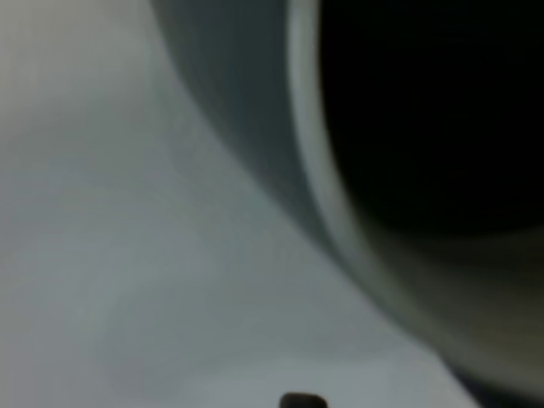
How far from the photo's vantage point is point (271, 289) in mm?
197

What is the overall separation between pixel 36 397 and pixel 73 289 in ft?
0.108

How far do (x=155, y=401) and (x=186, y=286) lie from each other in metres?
0.036

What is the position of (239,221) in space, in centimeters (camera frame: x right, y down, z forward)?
(-0.8, 0.4, 18.6)

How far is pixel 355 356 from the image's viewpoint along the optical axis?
21.3cm

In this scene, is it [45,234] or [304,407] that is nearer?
[304,407]

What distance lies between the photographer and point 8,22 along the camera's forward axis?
15.4 centimetres

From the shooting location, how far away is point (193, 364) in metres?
0.201

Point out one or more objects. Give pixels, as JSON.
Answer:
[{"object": "cup", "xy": [239, 90]}]

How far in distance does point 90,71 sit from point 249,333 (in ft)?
0.262

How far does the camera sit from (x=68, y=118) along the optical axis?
165mm

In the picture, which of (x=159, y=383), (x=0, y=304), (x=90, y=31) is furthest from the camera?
(x=159, y=383)

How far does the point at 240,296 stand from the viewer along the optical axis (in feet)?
0.642

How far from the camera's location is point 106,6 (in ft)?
0.518

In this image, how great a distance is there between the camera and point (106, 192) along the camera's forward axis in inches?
6.86

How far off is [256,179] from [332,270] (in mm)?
34

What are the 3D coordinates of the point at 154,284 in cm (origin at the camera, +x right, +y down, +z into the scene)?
(-2.9, 2.0, 18.8)

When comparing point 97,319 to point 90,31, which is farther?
point 97,319
